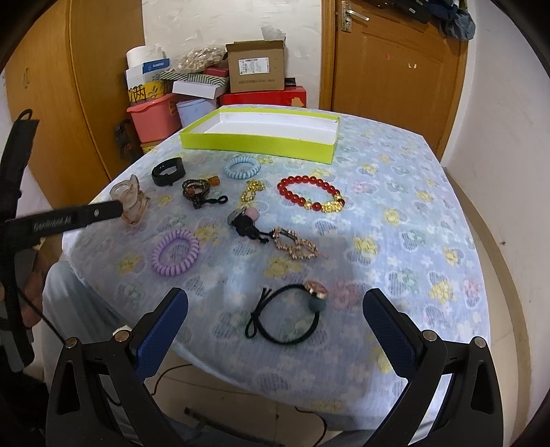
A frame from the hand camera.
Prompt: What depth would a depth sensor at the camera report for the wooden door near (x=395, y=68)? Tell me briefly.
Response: Around 70.9 centimetres.

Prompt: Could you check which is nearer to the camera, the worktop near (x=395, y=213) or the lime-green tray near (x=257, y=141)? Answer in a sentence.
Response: The worktop is closest.

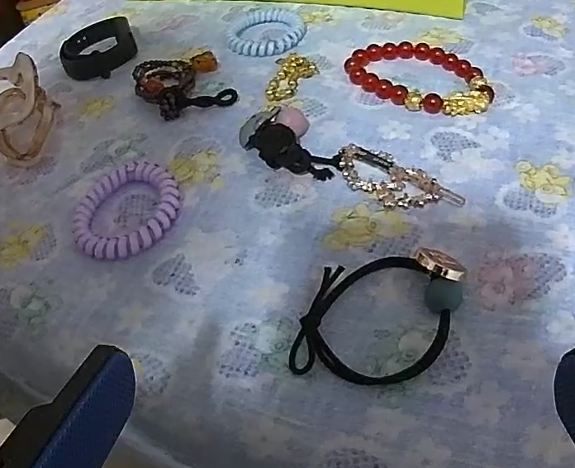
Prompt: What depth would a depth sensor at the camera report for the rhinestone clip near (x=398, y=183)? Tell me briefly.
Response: Around 21.4 centimetres.

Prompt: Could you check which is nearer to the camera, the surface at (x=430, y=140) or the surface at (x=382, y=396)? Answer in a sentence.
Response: The surface at (x=382, y=396) is closest.

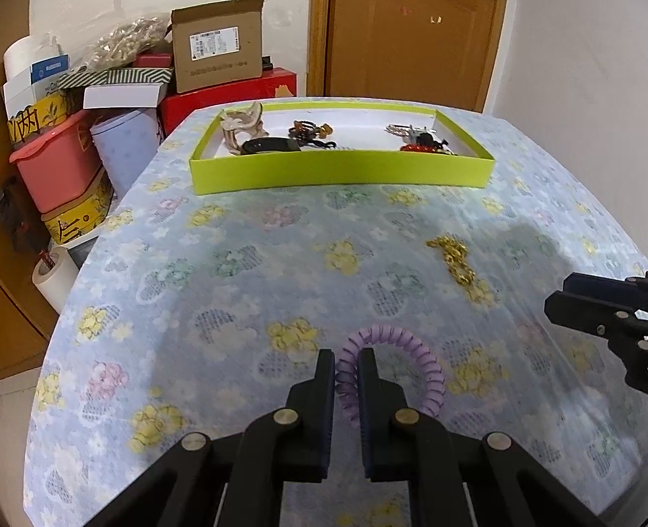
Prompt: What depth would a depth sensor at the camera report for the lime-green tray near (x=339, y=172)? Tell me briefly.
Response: Around 23.9 centimetres.

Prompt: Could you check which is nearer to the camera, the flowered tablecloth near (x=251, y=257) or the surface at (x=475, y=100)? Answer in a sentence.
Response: The flowered tablecloth near (x=251, y=257) is closest.

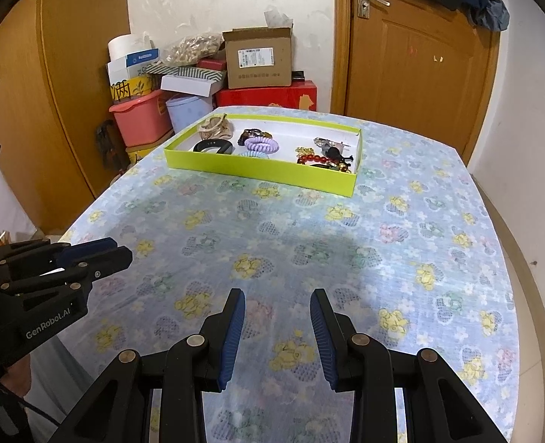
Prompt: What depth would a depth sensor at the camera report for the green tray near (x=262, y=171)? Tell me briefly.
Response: Around 28.2 centimetres.

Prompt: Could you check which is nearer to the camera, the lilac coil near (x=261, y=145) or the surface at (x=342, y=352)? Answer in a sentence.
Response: The surface at (x=342, y=352) is closest.

